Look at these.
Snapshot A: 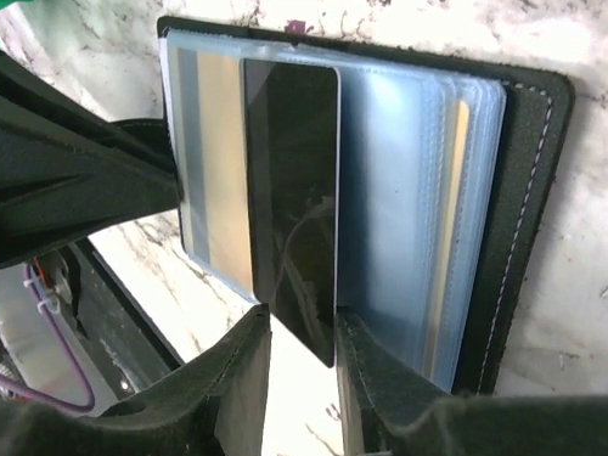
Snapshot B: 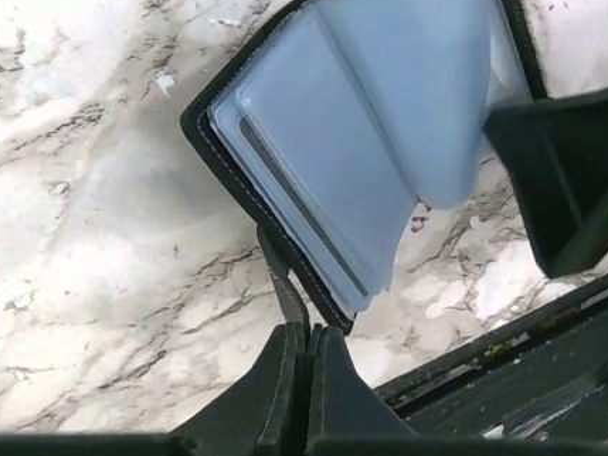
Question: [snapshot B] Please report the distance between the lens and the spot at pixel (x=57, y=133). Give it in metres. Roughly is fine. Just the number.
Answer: 0.20

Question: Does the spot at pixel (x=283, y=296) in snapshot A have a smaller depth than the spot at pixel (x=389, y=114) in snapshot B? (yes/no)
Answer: Yes.

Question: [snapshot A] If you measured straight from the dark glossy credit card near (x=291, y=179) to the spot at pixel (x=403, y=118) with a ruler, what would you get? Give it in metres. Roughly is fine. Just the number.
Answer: 0.04

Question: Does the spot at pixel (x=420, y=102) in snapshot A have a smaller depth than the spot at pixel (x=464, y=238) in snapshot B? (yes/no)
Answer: Yes.

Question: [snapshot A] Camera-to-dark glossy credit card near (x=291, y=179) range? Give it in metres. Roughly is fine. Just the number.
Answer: 0.14

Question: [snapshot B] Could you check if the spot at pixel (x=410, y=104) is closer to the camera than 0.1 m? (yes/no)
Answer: No.

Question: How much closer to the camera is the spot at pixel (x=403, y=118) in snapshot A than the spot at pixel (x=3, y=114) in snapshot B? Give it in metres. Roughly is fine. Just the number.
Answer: 0.08

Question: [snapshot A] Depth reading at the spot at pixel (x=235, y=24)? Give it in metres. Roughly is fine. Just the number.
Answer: 0.16

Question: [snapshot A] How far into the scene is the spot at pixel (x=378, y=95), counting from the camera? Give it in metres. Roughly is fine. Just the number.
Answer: 0.11

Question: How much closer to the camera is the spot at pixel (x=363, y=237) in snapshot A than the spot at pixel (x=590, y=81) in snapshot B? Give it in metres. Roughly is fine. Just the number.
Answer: 0.15

